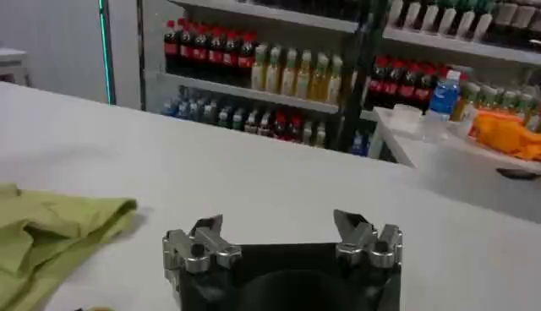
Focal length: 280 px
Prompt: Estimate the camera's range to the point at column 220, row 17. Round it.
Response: About 150 cm

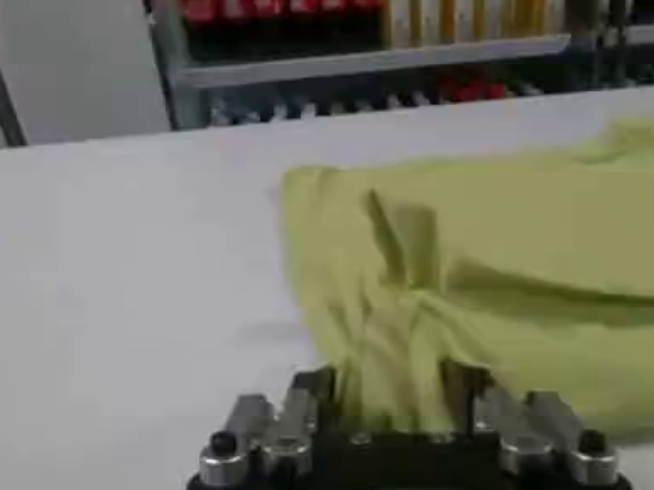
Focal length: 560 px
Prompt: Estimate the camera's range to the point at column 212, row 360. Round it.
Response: About 26 cm

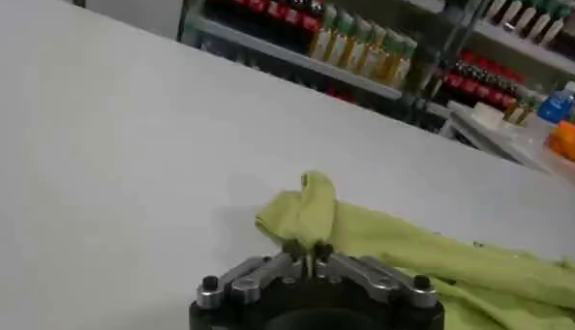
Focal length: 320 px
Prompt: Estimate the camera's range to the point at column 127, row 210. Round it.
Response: About 21 cm

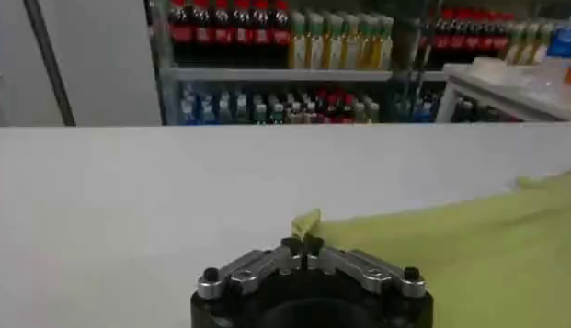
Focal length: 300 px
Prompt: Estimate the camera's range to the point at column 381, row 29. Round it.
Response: About 120 cm

